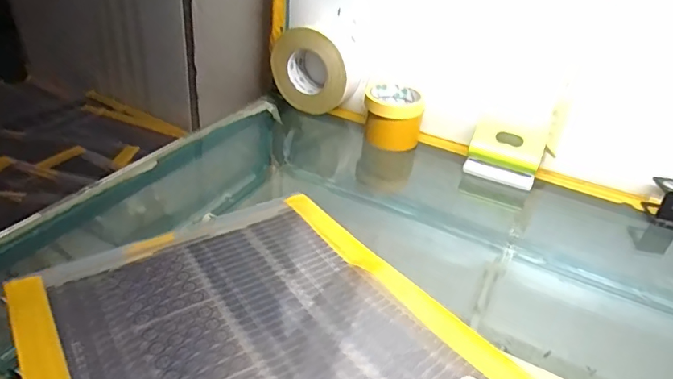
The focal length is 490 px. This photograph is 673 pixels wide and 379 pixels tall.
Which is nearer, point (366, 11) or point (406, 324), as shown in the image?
point (406, 324)

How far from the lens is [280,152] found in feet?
3.221

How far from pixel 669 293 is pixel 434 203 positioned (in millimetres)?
387

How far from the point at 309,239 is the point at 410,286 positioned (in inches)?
5.20

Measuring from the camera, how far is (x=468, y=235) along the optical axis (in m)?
0.877

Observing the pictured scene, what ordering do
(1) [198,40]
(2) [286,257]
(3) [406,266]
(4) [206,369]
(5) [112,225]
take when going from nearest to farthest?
(4) [206,369], (2) [286,257], (5) [112,225], (3) [406,266], (1) [198,40]

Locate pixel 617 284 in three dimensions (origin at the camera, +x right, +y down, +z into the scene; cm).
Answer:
(44.4, 15.0, 77.0)

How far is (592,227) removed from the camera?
2.569 ft

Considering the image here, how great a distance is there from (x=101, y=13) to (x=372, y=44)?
0.744 m

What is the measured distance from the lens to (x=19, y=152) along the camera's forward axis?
110.1 cm

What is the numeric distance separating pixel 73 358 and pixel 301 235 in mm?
255

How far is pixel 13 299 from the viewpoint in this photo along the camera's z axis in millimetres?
437

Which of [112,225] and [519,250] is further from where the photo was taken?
[519,250]

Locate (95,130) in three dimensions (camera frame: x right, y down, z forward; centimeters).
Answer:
(-58.4, -14.3, 117.8)

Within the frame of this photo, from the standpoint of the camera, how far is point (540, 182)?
0.767 m

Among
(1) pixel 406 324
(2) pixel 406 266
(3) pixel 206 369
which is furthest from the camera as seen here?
(2) pixel 406 266

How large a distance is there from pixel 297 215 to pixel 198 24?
0.636m

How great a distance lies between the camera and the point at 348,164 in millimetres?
935

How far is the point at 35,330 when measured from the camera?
40.5 cm

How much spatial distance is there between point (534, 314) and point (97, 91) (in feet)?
3.974

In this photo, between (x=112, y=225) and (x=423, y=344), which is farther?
(x=112, y=225)

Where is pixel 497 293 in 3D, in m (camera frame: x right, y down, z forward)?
(0.291, 0.188, 0.875)

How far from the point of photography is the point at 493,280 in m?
0.875
